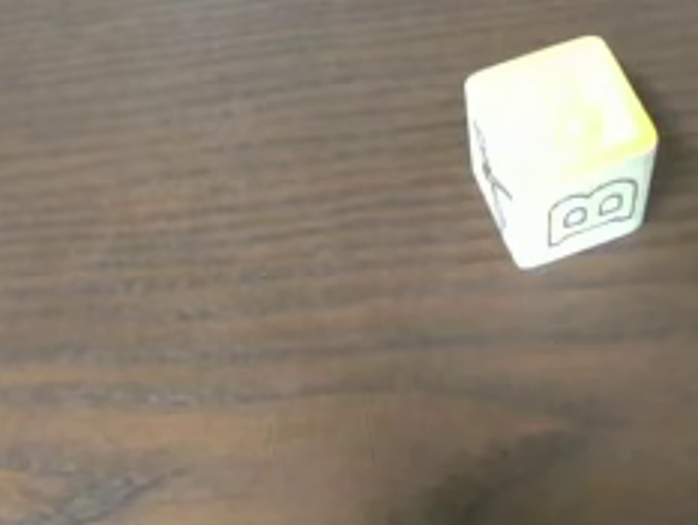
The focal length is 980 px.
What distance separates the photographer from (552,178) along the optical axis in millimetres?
182

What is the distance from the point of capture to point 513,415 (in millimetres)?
189

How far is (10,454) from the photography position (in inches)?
8.03

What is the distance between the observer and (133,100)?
0.25 m

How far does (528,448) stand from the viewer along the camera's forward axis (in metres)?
0.18

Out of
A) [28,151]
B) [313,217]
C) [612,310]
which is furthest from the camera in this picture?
[28,151]

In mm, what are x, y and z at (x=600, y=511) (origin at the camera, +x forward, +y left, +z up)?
(177, -48, -47)

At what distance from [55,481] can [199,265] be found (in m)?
0.05

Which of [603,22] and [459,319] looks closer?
[459,319]

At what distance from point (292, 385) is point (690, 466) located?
0.266 feet

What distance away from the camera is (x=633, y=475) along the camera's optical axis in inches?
7.05

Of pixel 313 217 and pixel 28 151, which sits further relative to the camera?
pixel 28 151

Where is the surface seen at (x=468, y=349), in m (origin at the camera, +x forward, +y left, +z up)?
(0.198, -0.025, -0.018)

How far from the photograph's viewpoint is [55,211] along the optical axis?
23.3 cm

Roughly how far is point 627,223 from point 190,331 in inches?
3.76

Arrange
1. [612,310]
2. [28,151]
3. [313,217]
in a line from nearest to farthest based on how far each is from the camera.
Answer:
[612,310] → [313,217] → [28,151]

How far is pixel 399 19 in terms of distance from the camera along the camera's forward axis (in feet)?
0.81

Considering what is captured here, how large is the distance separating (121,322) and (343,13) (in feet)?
0.31

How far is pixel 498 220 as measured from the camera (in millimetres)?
207

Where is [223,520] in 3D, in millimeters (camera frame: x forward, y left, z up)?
(189, 24, -50)

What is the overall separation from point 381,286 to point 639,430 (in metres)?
0.06
